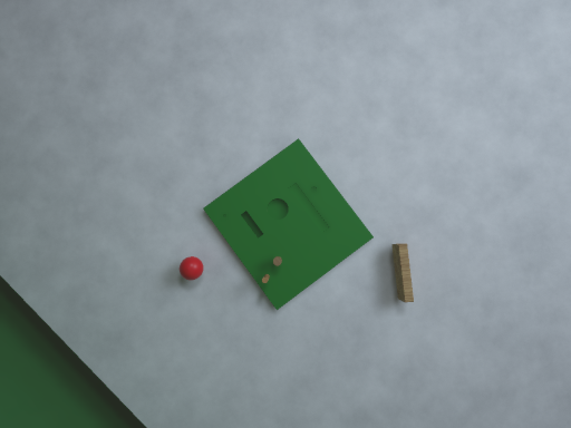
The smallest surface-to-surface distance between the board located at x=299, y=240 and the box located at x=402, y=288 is 36 mm.
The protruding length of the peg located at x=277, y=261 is 26 mm.
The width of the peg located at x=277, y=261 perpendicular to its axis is 14 mm.
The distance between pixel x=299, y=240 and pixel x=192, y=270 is 185 mm.
